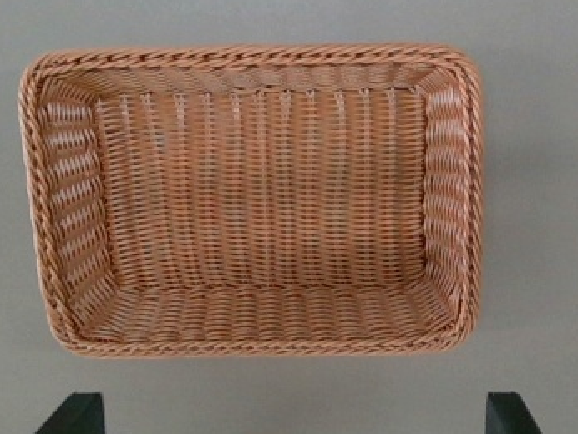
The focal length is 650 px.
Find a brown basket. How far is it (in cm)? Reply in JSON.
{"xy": [241, 201], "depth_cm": 55.2}
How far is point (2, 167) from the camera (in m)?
0.544
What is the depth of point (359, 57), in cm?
48.0
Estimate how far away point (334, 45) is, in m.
0.476
